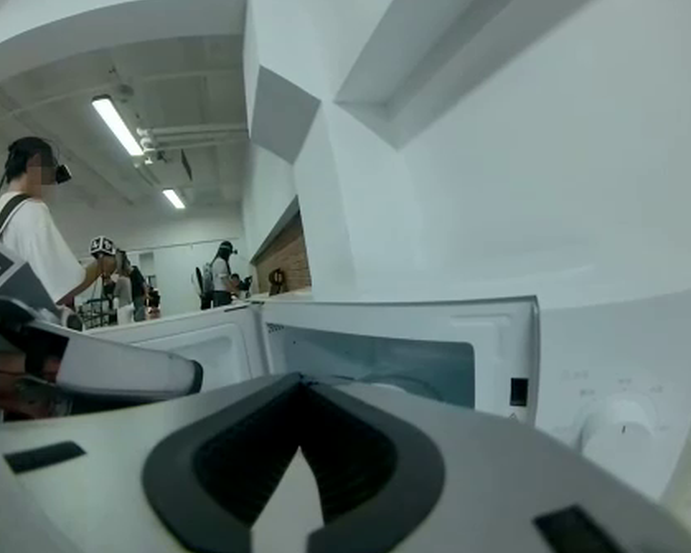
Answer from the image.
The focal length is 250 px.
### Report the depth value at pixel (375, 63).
about 16.9 inches

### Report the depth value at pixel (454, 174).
about 18.6 inches

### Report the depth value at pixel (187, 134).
about 82.6 inches

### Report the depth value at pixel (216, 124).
about 85.6 inches

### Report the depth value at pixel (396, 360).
about 20.6 inches

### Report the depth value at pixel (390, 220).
about 23.1 inches

